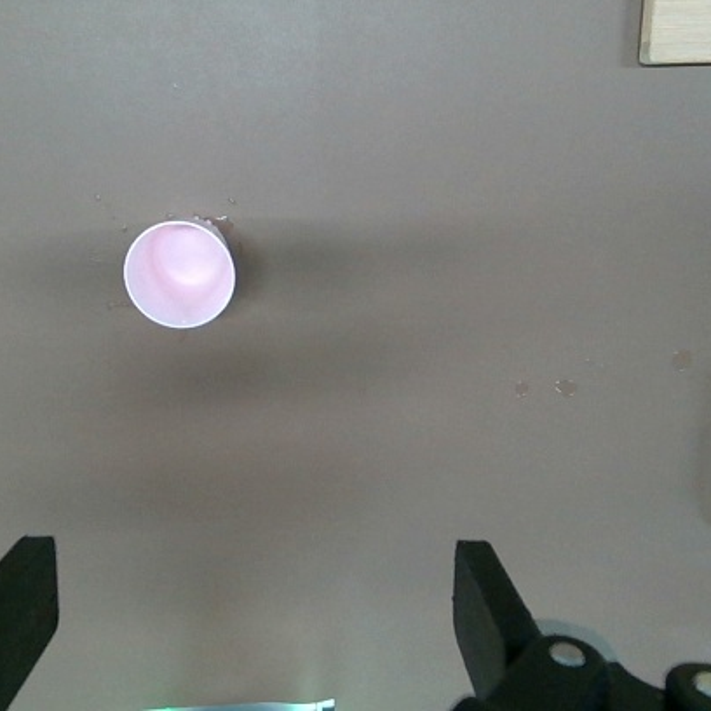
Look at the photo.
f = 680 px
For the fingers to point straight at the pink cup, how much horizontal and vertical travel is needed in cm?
Move 8.6cm to the left and 5.3cm up to align with the pink cup.
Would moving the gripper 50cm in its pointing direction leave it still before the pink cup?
no
